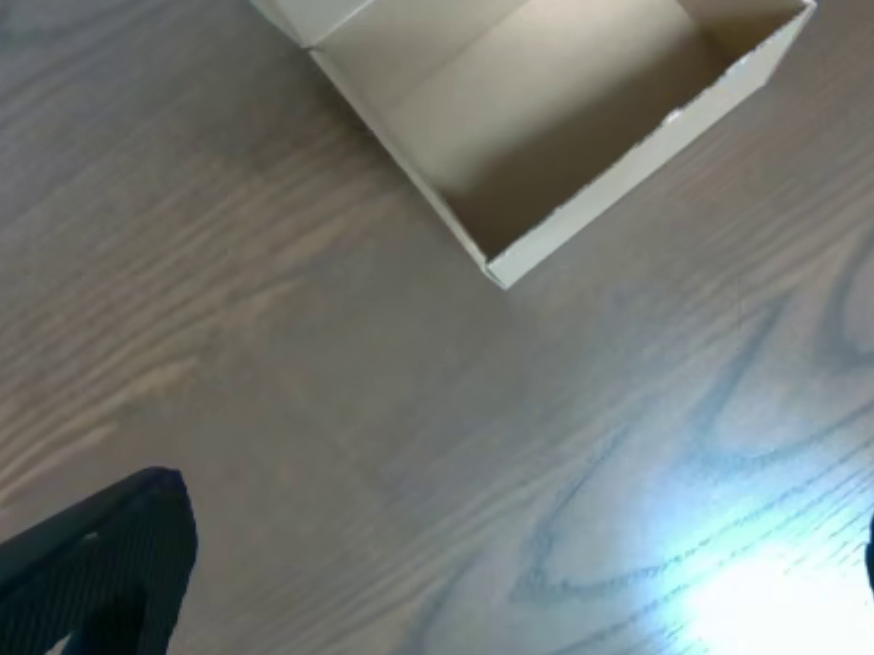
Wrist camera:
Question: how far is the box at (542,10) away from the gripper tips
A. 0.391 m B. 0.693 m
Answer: A. 0.391 m

